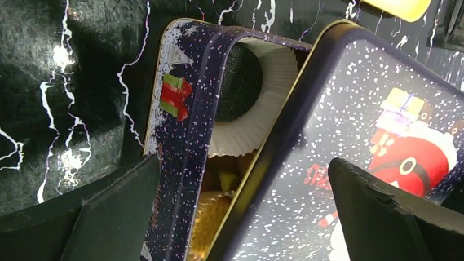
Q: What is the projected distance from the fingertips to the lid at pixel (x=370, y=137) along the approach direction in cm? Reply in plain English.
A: The gripper's remaining advance to be level with the lid at pixel (x=370, y=137) is 2.7 centimetres.
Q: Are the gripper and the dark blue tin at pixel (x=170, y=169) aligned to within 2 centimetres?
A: no
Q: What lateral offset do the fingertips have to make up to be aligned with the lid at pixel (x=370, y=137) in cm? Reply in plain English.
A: For the fingers to line up with the lid at pixel (x=370, y=137), the hand should shift 7.0 centimetres right.
